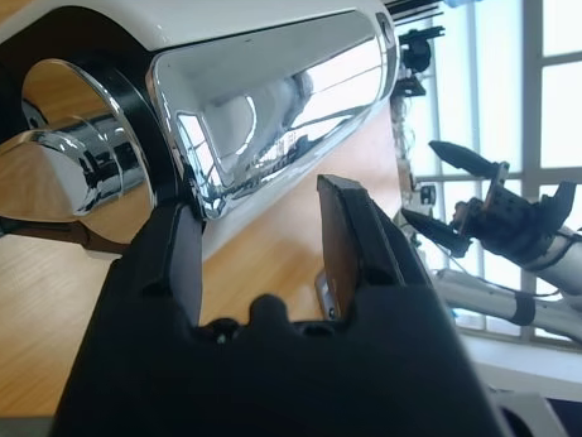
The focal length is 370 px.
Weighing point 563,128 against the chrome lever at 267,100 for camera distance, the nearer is the chrome lever at 267,100.
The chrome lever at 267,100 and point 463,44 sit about 228.5 cm from each other.
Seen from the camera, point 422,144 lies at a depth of 234.6 cm.
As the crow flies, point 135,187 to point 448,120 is 237.5 cm.
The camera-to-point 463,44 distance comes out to 203.4 cm.
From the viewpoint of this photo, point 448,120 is 222.1 cm away.
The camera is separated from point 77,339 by 28.6 cm.
